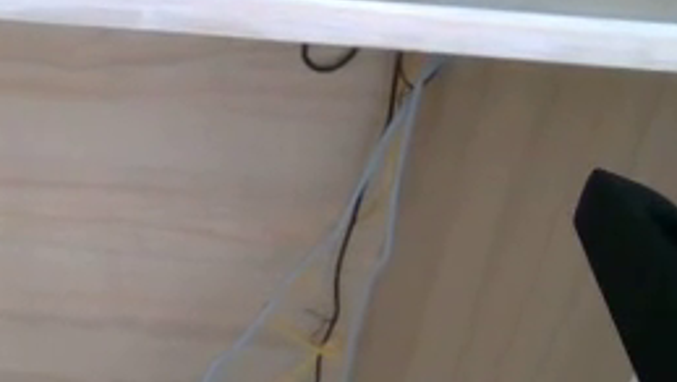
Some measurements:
Quick one: the surface at (435,105) nearer the lens than the surface at (168,380)?
Yes
Estimate how far from the lens the surface at (380,160) is. (Unit: meters) No need to be exact.
0.88
If you measured from the camera, how much farther would the surface at (118,370) be than the surface at (652,58)? (Unit: meters) No need to be exact.
0.71
Work out how far the surface at (623,24) is from the camera's viewpoint. (Unit: meters) No need to be exact.
0.34
Work out how far the surface at (343,37) is from the camera's viewpoint. (Unit: meters) No need to be exact.
0.32
Estimate the true distance between the surface at (435,105) and the surface at (623,24). (Unit: meters) No need to be exact.
0.48
Give me the direct distance from the surface at (380,160) to the surface at (118,370). (Unit: meters) No need to be exact.
0.45
how far apart the surface at (343,37) and the surface at (652,58)
(Unit: meters) No need to be exact.
0.12
